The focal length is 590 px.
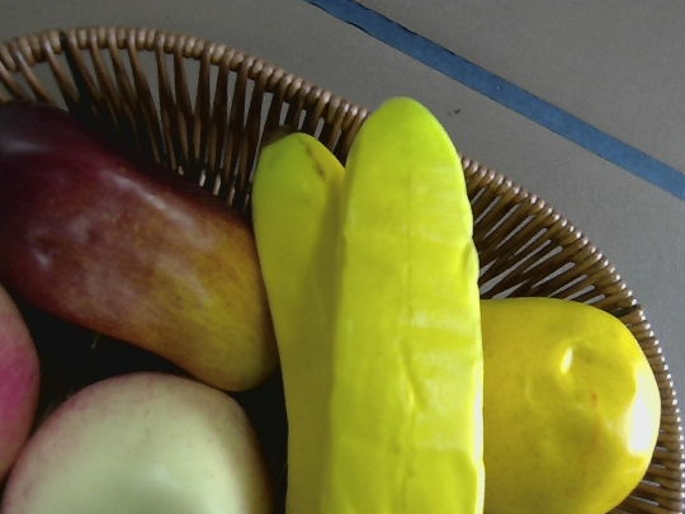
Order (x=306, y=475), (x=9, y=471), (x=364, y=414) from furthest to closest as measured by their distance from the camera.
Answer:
(x=9, y=471), (x=306, y=475), (x=364, y=414)

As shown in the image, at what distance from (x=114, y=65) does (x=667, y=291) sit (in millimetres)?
236

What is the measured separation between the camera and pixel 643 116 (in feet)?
0.84

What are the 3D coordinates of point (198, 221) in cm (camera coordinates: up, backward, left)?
(1.1, -17.3, 4.3)

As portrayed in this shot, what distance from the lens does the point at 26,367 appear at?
159 mm

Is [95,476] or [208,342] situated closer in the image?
[95,476]

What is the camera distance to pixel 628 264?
252 mm

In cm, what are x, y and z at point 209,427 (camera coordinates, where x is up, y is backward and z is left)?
(-4.6, -15.6, 3.6)

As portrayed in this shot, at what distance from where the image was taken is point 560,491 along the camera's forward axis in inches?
6.35

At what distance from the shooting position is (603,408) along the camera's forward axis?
162mm

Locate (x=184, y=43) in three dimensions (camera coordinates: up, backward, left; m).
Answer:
(0.069, -0.190, 0.051)

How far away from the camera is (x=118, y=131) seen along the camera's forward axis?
0.695 ft

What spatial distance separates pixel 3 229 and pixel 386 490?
0.429 feet

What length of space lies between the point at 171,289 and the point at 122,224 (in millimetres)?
23

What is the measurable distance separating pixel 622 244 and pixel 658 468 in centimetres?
9.2

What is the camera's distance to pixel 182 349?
17.3cm

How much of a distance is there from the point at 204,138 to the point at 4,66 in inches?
2.65

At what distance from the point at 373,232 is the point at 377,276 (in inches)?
0.40

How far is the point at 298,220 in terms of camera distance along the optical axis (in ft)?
0.51

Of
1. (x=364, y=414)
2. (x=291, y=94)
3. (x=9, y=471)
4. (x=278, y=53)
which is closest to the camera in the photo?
(x=364, y=414)

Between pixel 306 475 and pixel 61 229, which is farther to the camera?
pixel 61 229

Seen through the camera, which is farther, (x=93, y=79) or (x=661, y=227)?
(x=661, y=227)

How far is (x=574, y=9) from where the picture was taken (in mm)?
255
